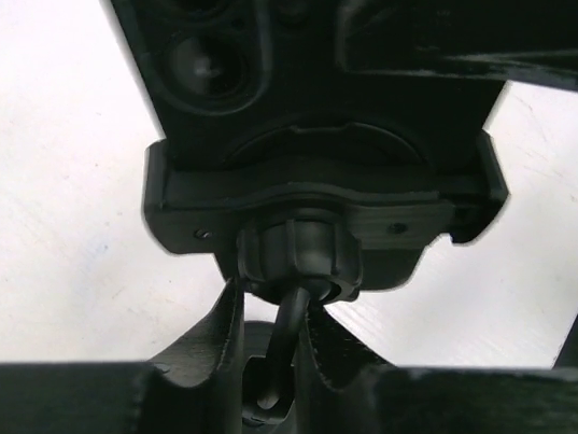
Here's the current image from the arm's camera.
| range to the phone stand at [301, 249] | 4 inches |
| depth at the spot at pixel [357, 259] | 4 inches |
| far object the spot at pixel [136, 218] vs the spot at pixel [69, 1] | The spot at pixel [69, 1] |
